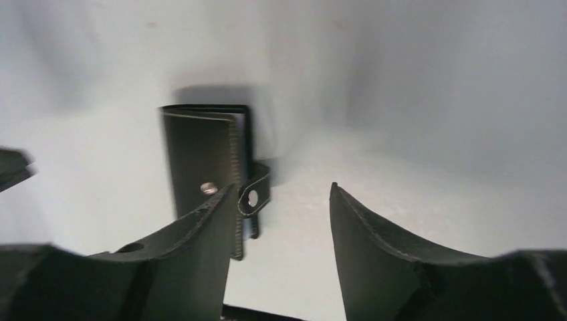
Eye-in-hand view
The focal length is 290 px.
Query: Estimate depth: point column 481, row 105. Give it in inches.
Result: 5.6 inches
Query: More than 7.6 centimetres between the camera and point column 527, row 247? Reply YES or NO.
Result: YES
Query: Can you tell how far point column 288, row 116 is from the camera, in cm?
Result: 18.8 centimetres
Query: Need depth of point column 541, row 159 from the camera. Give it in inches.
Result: 5.4 inches
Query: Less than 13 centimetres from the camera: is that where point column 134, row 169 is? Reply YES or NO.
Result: NO
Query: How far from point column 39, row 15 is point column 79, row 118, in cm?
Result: 9.8 centimetres
